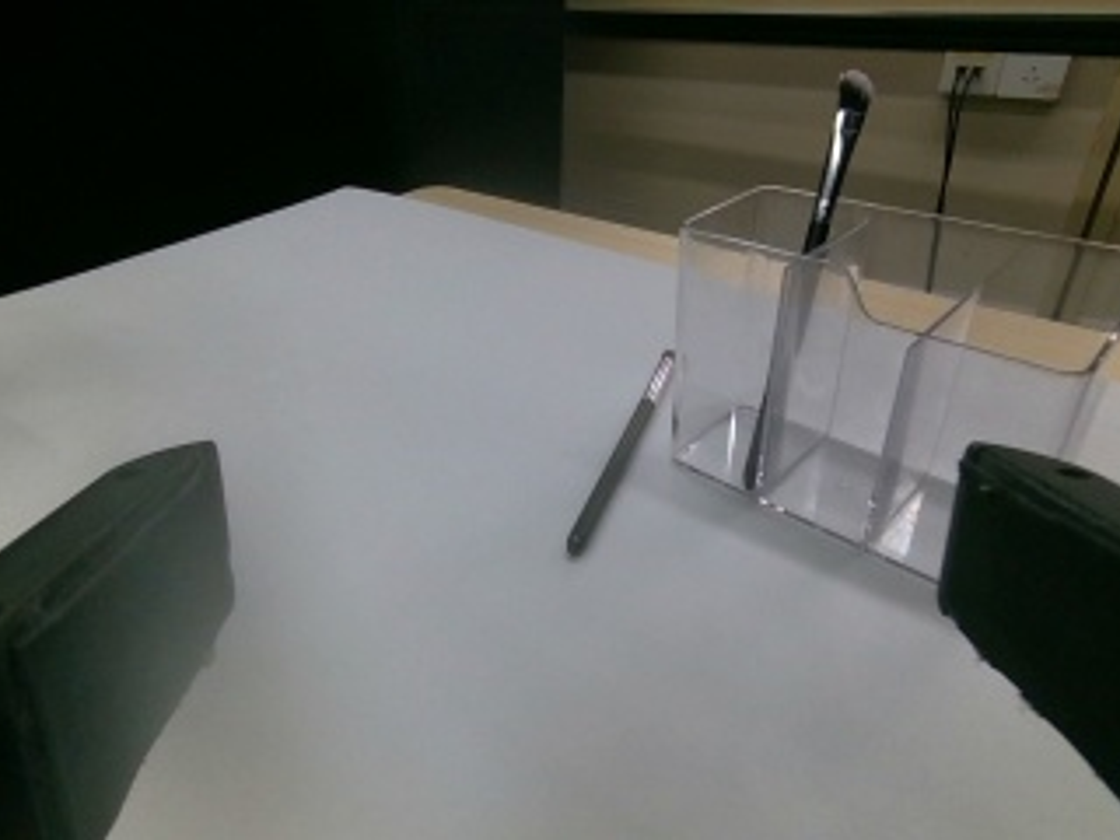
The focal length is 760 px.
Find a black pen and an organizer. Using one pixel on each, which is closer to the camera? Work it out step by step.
Black pen: pixel (628, 442), depth ≈ 32.3 cm
Organizer: pixel (897, 344), depth ≈ 22.4 cm
Depths: 22.4 < 32.3
Closer to the camera: organizer
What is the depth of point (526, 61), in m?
1.289
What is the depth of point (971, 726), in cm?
20.7
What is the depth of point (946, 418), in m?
0.223
